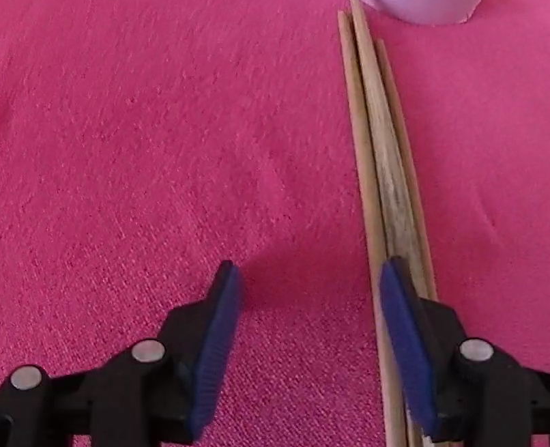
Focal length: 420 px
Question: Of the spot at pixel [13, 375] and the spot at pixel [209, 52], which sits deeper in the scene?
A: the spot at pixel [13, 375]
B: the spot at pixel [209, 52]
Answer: B

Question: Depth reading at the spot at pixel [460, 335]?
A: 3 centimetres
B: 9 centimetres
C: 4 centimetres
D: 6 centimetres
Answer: B

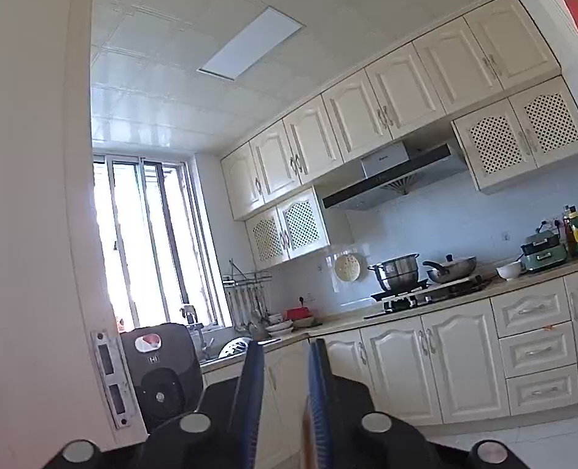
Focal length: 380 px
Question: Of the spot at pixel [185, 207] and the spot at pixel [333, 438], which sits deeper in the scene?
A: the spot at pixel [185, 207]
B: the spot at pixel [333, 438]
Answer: A

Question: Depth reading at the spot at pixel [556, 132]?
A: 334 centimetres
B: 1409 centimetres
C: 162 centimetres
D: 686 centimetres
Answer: C

